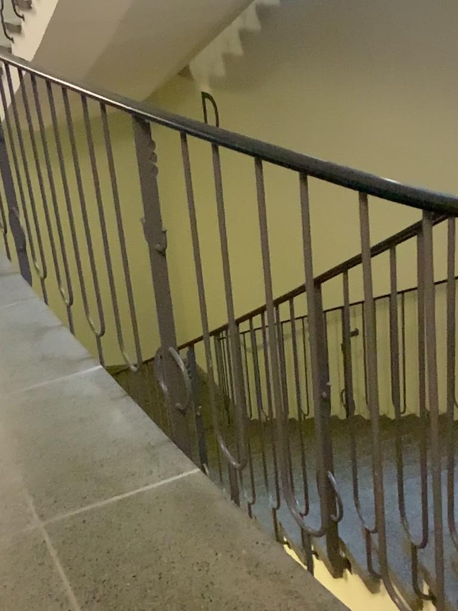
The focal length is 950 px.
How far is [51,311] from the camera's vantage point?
3255 millimetres

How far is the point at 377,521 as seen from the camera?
6.32ft

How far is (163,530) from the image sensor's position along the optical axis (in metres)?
2.21

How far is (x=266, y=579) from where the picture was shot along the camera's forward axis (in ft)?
6.67

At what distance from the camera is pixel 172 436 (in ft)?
8.41

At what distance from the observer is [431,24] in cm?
492

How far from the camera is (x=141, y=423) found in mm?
2661

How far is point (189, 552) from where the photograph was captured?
7.01ft
